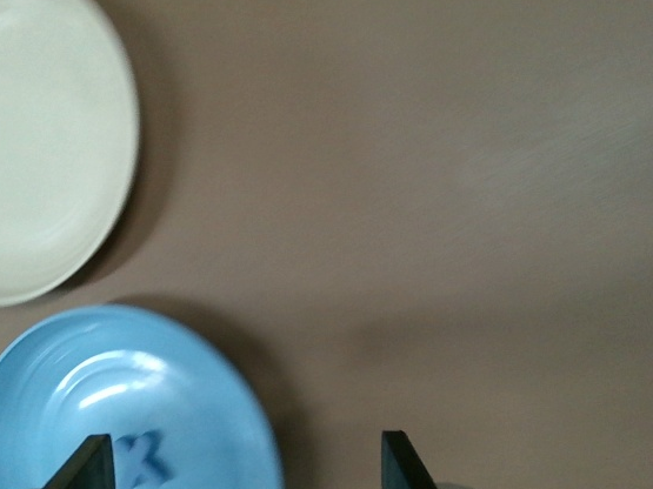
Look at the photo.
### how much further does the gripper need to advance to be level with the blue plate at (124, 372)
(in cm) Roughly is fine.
11

